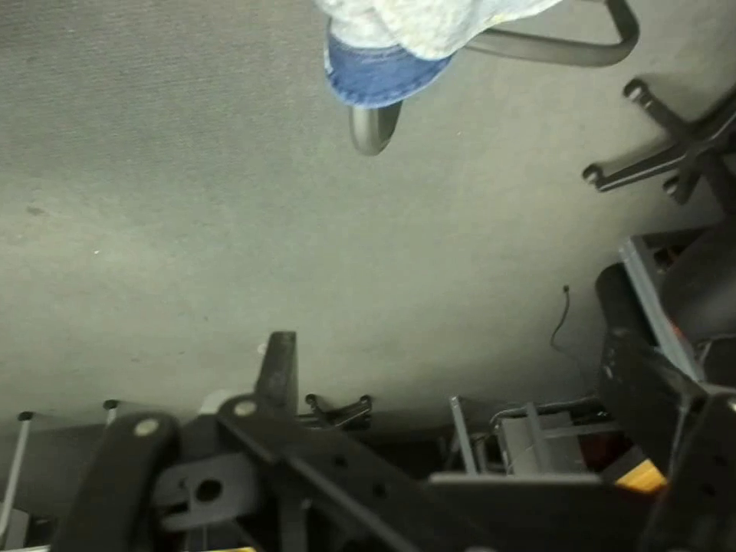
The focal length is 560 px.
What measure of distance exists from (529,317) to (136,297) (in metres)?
1.965

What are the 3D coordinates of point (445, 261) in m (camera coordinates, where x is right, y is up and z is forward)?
(0.333, 0.065, 2.473)

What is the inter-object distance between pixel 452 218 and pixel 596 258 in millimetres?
801

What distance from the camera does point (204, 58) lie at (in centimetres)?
150.1

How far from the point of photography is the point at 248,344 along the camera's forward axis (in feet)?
9.571

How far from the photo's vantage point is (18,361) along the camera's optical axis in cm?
280.6

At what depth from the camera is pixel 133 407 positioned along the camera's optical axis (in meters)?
3.451

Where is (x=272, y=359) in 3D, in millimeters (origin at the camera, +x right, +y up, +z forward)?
(-23, -20, 137)

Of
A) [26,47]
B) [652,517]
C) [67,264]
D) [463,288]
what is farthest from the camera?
[463,288]

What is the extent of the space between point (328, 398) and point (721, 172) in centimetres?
255.1

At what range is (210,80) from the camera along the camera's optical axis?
5.110 feet

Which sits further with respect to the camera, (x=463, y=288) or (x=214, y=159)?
(x=463, y=288)

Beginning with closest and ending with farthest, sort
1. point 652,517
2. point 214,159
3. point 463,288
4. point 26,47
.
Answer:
point 652,517
point 26,47
point 214,159
point 463,288

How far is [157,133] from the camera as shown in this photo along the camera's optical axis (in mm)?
1689

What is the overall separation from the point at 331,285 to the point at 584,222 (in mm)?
1095

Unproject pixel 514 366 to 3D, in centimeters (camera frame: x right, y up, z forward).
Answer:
(90.6, -56.8, 356.0)

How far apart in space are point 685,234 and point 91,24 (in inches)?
93.03

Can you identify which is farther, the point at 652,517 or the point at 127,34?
the point at 127,34

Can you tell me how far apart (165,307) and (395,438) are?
2.534 meters

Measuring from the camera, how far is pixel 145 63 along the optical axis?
4.878 ft

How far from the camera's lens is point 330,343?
3.003 metres

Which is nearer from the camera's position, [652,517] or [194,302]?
[652,517]

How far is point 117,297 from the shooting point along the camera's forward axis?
242.3cm
